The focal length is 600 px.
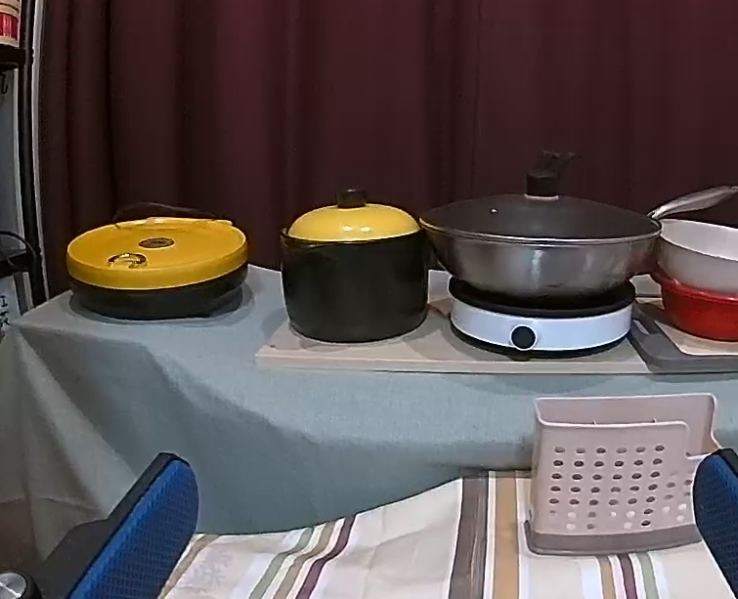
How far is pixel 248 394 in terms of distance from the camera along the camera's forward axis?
2.398ft

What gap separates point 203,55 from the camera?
1132 mm

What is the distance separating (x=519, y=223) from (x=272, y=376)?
0.36 metres

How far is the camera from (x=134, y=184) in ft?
4.00

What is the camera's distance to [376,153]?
115.2 cm

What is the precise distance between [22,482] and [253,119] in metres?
0.79

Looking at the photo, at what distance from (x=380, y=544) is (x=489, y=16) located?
0.90m

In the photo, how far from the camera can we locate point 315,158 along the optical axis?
1.17 meters

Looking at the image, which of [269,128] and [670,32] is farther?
[269,128]

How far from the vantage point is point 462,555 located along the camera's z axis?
547mm

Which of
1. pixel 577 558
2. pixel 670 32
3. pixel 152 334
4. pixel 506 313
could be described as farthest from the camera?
pixel 670 32

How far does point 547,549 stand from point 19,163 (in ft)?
3.68

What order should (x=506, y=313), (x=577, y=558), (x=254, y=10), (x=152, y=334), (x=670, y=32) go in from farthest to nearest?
(x=254, y=10) > (x=670, y=32) > (x=152, y=334) > (x=506, y=313) > (x=577, y=558)

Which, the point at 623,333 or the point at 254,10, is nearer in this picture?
the point at 623,333

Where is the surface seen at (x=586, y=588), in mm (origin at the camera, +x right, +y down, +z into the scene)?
(190, 266, 476)

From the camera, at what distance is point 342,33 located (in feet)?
3.55

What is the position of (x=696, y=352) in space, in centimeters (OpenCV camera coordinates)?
(42.2, 7.1, 69.7)

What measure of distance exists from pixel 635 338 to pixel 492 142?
0.49 meters

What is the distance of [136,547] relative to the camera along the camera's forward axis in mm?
88

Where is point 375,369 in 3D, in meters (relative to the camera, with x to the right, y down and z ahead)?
(0.008, 0.088, 0.757)

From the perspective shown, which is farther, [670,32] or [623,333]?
[670,32]

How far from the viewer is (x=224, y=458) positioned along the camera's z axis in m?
0.74

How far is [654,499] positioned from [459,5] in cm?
92.6
